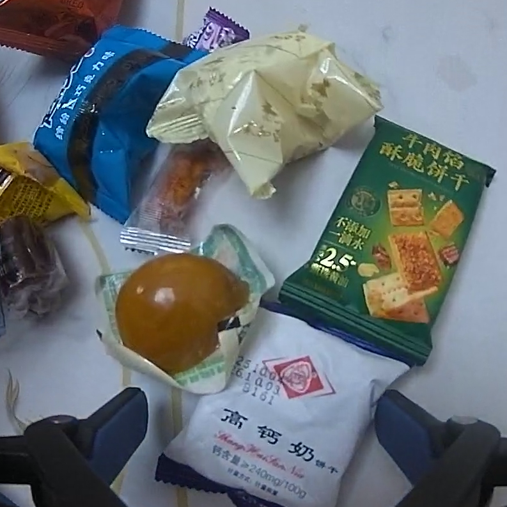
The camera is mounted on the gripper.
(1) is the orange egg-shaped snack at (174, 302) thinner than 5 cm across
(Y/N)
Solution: Y
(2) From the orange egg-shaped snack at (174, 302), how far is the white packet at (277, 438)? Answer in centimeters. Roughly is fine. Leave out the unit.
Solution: 6
